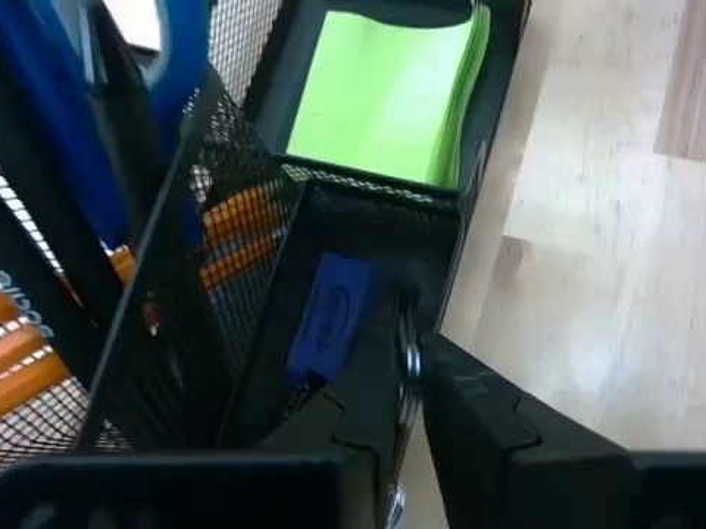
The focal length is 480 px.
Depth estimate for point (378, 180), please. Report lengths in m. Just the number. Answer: 0.143
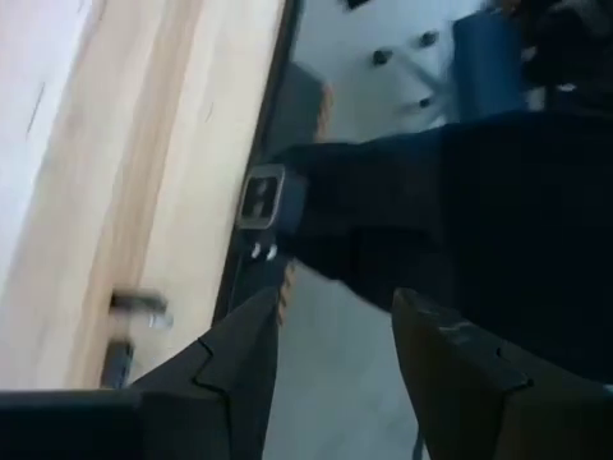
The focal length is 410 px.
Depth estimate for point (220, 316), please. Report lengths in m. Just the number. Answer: 0.341
